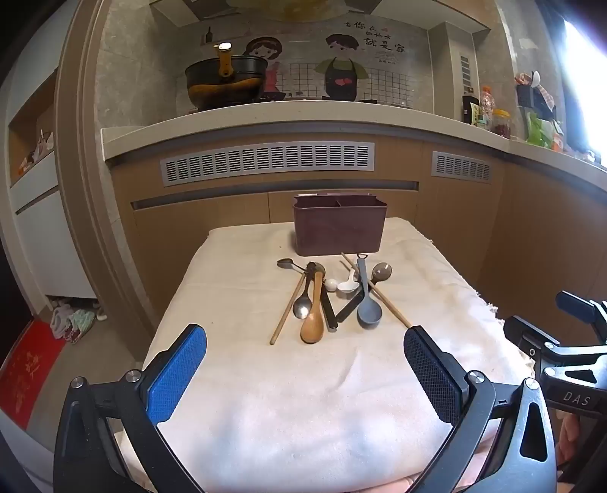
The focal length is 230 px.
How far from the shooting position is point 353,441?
166mm

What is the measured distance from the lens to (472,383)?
58 mm

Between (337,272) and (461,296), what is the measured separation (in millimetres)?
233

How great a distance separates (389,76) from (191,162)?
1.06 m

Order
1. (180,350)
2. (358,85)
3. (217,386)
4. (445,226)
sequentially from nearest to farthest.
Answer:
(180,350) < (217,386) < (445,226) < (358,85)

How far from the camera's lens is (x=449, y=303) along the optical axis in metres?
0.32

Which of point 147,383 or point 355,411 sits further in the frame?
point 355,411

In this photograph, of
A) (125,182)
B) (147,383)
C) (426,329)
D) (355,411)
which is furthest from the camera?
(125,182)

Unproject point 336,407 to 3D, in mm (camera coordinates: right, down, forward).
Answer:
(32, 155, 203)

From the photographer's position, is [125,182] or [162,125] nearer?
[162,125]

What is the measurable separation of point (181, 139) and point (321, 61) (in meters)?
0.82

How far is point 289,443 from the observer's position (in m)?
0.17

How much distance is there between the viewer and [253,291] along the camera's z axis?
0.38 m

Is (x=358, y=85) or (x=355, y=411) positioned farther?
(x=358, y=85)

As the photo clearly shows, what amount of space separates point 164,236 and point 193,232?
4.14 inches

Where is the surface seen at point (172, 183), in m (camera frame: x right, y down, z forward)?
(-0.370, -0.204, 0.559)

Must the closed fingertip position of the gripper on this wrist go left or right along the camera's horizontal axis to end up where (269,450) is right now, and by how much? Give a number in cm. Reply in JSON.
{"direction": "left", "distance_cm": 3.2}

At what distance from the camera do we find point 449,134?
1.698 ft

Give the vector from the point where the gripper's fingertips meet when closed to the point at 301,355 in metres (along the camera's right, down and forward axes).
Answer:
(-0.003, 0.085, 0.135)

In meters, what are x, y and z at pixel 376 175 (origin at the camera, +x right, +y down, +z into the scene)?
(0.200, -0.226, 0.599)

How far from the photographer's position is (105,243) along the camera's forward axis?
49.6cm

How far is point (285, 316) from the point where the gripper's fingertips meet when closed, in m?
0.20

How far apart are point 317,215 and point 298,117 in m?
0.27

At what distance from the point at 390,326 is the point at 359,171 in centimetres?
44.0

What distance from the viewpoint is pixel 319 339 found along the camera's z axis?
0.29 meters

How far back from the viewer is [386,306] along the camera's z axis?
0.34 m

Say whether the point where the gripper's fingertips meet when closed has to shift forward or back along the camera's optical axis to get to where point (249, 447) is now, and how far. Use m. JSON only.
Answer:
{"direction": "forward", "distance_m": 0.030}
